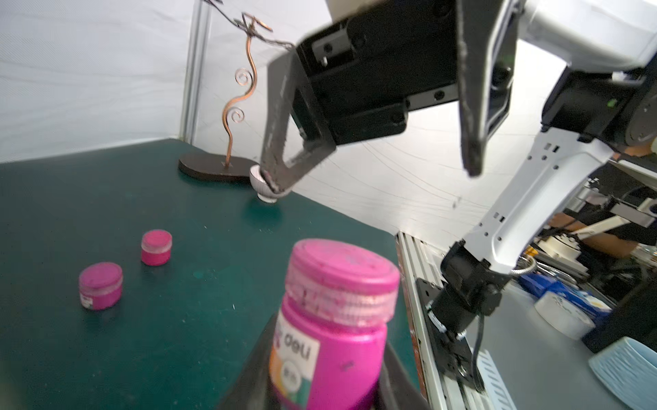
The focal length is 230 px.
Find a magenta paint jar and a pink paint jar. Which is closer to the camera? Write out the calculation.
Magenta paint jar: at (336, 312), depth ≈ 5.9 cm
Pink paint jar: at (101, 278), depth ≈ 23.9 cm
Compare the depths: 5.9 < 23.9
Answer: magenta paint jar
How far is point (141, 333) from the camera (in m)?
0.242
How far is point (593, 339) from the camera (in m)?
0.525
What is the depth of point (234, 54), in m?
0.638
